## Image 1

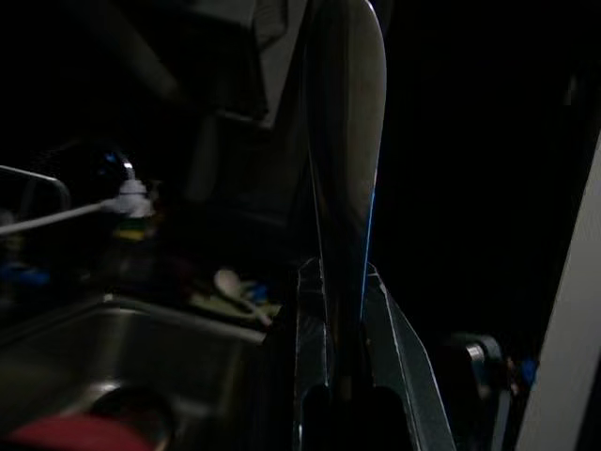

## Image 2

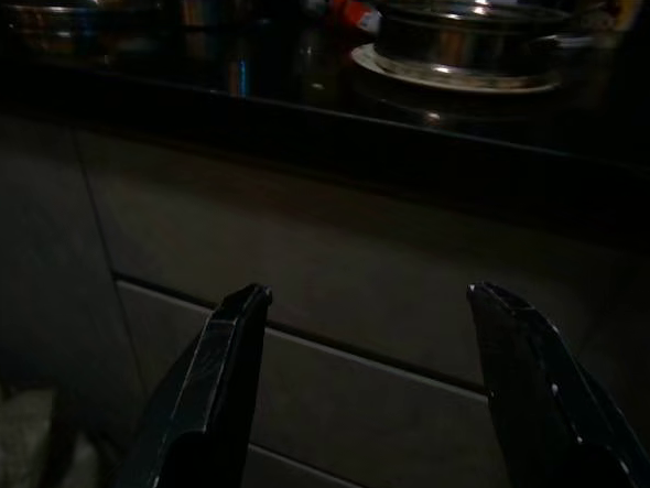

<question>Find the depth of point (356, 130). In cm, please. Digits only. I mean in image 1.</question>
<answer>7.4</answer>
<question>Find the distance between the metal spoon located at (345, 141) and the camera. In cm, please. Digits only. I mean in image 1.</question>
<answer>7.4</answer>
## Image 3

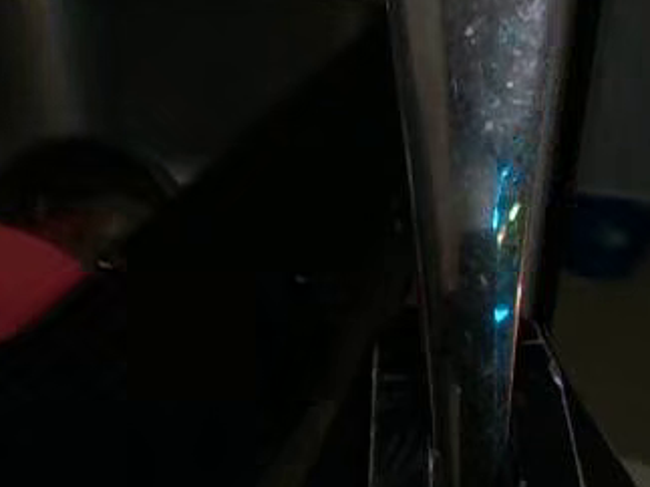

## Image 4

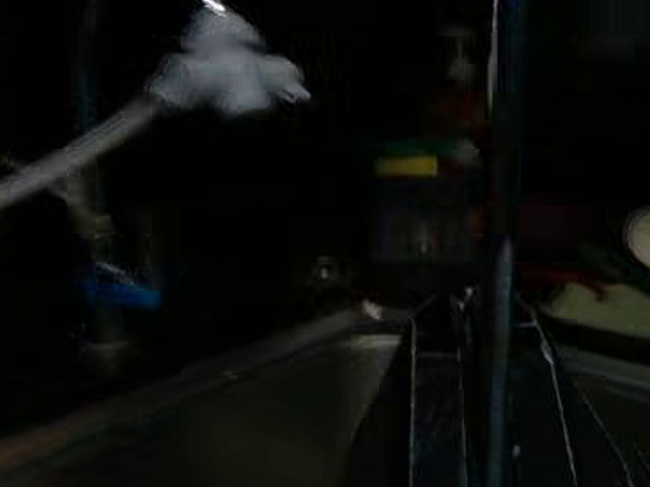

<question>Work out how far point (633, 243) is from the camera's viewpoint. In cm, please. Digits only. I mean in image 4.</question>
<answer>70.3</answer>
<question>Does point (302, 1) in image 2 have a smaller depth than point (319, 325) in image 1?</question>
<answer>no</answer>
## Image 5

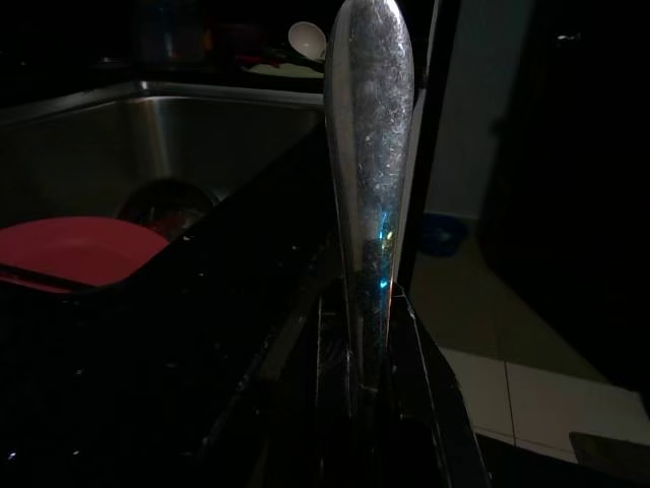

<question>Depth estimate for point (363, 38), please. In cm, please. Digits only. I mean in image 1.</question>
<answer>7.4</answer>
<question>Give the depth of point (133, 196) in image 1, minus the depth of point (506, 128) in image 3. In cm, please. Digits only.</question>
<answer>53.0</answer>
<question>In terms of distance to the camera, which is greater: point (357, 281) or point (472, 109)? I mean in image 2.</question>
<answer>point (357, 281)</answer>
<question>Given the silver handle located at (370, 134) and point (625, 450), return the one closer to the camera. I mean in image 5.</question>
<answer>silver handle located at (370, 134)</answer>
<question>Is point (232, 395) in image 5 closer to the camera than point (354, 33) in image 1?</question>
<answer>no</answer>
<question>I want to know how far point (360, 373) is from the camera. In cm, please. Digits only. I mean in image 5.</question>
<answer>7.6</answer>
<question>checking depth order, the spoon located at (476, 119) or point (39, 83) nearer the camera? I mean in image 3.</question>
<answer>spoon located at (476, 119)</answer>
